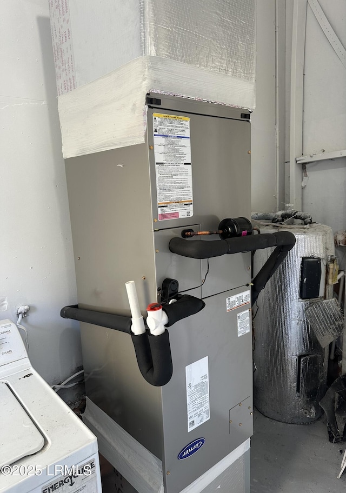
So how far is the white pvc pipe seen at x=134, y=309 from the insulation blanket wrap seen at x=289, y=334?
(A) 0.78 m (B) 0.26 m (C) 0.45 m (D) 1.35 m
D
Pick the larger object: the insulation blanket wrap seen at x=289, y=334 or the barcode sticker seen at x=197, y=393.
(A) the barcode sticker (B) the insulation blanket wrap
B
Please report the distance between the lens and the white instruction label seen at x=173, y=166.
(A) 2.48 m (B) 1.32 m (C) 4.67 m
B
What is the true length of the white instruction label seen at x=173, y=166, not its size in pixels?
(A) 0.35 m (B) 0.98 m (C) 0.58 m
A
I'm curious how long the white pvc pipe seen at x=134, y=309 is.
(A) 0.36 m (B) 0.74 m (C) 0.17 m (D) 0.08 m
C
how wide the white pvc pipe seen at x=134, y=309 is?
0.03 m
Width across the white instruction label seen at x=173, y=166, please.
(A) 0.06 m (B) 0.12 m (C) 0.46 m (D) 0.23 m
B
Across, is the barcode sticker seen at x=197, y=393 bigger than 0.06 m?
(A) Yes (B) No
A
